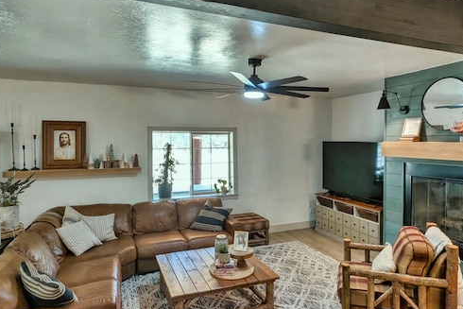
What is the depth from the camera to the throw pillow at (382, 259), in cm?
285.7
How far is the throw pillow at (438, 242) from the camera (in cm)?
283.4
